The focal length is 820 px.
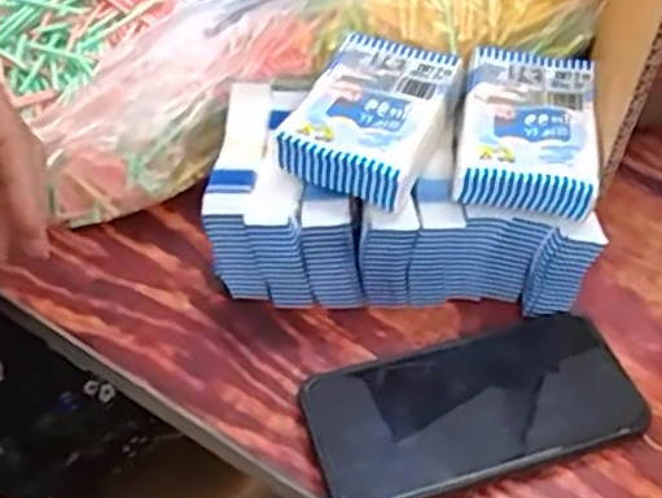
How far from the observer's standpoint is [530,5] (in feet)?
1.534

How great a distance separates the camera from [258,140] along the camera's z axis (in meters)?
0.450

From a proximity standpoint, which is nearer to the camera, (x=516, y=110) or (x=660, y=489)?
(x=660, y=489)

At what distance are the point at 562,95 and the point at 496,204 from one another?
0.081 meters

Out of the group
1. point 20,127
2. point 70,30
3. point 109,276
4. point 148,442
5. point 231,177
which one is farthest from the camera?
point 148,442

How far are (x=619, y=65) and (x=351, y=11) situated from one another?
15.6cm

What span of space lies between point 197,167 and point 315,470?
20.3 centimetres

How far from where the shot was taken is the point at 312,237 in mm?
415

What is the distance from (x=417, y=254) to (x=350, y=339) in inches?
2.32

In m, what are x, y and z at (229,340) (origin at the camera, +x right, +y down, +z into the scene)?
(-0.053, 0.048, 0.440)

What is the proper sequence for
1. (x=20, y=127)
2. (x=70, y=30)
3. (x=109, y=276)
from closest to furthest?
(x=20, y=127), (x=109, y=276), (x=70, y=30)

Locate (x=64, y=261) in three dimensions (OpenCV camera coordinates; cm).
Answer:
(-14.9, 0.7, 47.6)

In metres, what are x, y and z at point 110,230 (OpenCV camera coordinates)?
(-0.127, -0.011, 0.490)

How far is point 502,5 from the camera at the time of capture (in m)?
0.469

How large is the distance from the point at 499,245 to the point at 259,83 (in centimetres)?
16.9

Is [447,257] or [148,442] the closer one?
[447,257]

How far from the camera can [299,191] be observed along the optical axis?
1.392 ft

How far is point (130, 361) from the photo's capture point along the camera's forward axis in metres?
0.433

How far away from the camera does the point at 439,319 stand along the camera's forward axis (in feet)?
1.478

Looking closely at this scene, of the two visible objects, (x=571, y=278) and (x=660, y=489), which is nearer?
(x=660, y=489)

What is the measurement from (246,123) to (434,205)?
11.8 centimetres

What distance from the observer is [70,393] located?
1.804ft

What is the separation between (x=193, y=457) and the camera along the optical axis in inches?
25.15
